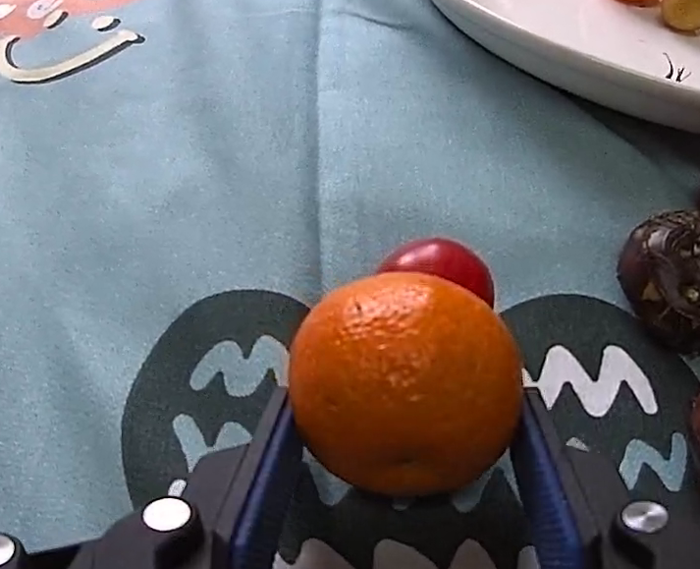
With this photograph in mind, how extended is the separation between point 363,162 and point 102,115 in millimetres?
103

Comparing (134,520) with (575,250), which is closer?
(134,520)

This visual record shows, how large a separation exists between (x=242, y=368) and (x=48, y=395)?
52 millimetres

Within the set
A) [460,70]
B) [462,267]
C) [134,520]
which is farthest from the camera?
[460,70]

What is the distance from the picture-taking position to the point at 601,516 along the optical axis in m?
0.078

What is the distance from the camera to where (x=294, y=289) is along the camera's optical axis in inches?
6.38

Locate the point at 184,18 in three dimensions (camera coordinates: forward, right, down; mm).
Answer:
(254, -79, -122)

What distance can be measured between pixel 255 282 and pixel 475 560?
0.091m

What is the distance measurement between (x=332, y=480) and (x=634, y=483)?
70 millimetres

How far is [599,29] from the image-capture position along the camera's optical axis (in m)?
0.246

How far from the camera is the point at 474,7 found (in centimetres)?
19.8

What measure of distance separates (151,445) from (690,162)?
19.7 cm

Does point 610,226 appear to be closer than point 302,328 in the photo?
No

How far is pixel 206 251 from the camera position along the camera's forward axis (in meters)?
0.170

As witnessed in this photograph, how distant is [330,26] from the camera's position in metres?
0.249

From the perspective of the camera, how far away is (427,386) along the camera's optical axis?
0.099 m

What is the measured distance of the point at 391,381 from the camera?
0.326 ft

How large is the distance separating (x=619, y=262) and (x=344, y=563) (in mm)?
108

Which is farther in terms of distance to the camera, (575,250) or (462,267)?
(575,250)

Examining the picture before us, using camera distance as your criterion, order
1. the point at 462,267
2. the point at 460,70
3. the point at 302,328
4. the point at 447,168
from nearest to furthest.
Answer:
the point at 302,328 → the point at 462,267 → the point at 447,168 → the point at 460,70

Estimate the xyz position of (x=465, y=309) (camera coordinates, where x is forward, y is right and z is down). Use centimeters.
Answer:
(10.6, 2.0, 0.4)

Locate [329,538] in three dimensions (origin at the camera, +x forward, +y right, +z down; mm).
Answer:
(122, -5, 54)

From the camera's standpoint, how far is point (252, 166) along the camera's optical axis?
7.56 inches
